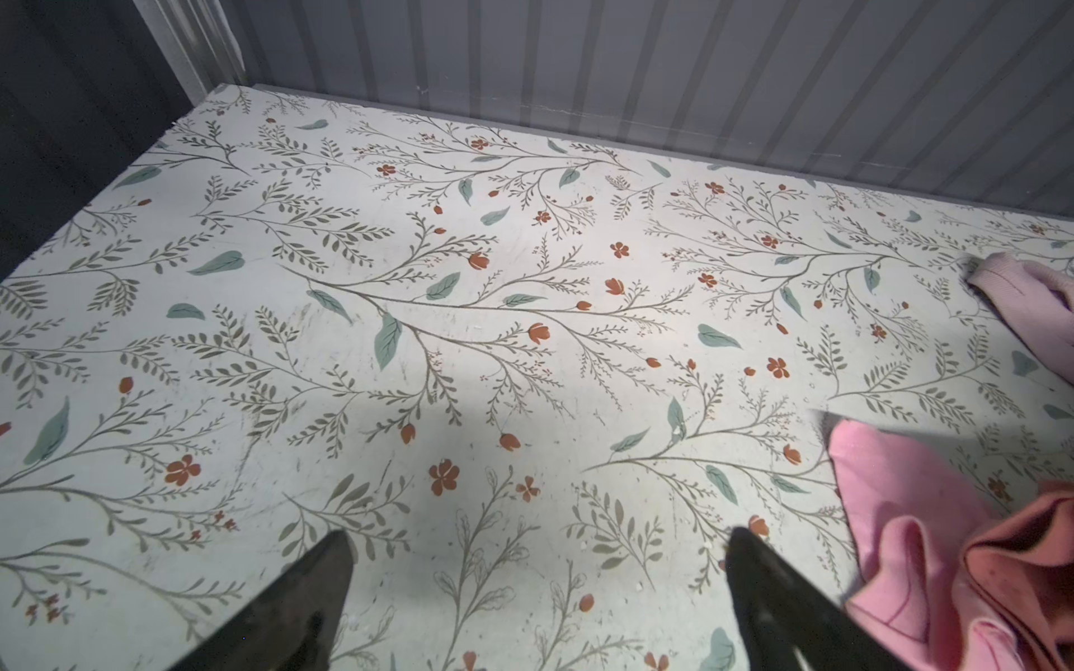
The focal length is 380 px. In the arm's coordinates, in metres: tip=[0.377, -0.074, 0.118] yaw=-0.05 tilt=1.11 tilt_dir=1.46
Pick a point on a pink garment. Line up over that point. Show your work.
Pink garment: pixel (915, 511)
Going straight down, the gripper lands at: (509, 592)
Gap right in the picture ≈ 0.237 m
Gap up in the picture ≈ 0.036 m
Picture right, in the arm's axes = (cos(yaw), sin(yaw)) = (cos(-0.05), sin(-0.05)) = (0.999, -0.050)
Picture up, in the arm's axes = (-sin(yaw), cos(yaw)) = (0.050, 0.999)
Move = gap right × picture right + gap up × picture up = 0.237 × (0.999, -0.050) + 0.036 × (0.050, 0.999) = (0.239, 0.024) m
Goal = tip + move = (0.377, -0.074) + (0.239, 0.024) = (0.616, -0.050) m
Distance to move = √(0.239² + 0.024²) = 0.240 m
Already lined up (within 0.02 m)? 0.240 ≥ 0.02, so no
